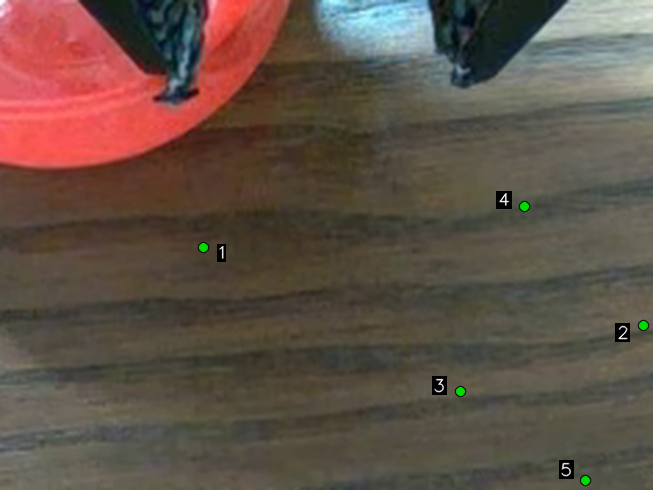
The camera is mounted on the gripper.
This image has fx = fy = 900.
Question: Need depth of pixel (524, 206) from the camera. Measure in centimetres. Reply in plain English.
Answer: 12.9 cm or so.

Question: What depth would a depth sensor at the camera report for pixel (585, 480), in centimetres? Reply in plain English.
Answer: Pixel (585, 480) sits about 12.3 cm away.

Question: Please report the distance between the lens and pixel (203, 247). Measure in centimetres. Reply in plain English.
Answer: Roughly 12.6 cm from the viewpoint.

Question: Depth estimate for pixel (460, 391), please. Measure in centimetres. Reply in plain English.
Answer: It's about 12.4 cm away.

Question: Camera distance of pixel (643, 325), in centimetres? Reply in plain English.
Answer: Close to 12.7 cm.

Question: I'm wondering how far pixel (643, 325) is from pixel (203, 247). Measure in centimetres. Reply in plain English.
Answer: 6.3 cm or so.

